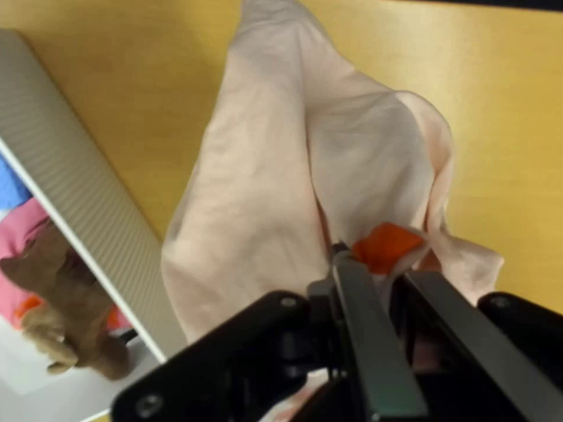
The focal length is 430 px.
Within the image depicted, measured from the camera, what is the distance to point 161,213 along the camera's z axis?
49.4cm

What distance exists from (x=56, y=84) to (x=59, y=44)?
0.04m

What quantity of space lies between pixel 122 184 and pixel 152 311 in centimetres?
16.2

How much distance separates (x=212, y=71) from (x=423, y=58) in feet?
0.72

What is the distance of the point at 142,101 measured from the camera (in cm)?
44.7

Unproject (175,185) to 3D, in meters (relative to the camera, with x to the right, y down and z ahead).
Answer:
(-0.119, -0.028, 0.482)

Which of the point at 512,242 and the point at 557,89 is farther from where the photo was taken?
the point at 512,242

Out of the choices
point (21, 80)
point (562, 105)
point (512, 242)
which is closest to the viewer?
point (21, 80)

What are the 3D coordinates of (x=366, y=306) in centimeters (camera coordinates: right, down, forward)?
(2.1, 2.4, 10.6)

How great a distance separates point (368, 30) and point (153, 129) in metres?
0.24

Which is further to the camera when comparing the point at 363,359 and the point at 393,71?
the point at 393,71

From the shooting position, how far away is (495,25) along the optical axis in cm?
44.2

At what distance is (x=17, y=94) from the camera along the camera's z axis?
340 millimetres

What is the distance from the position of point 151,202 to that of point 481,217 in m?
0.40

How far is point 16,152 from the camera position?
0.969 ft

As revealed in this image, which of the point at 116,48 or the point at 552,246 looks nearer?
the point at 116,48

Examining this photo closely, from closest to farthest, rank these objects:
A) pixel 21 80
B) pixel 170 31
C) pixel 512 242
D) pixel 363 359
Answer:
pixel 363 359, pixel 21 80, pixel 170 31, pixel 512 242

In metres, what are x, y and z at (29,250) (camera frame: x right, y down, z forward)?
(-0.233, 0.037, 0.399)

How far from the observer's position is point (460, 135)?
0.49 meters

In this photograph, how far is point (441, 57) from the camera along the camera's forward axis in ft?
1.48

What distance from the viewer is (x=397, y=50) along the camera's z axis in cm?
44.6

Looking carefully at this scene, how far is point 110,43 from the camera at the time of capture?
1.390 ft

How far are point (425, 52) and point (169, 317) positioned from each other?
375 millimetres
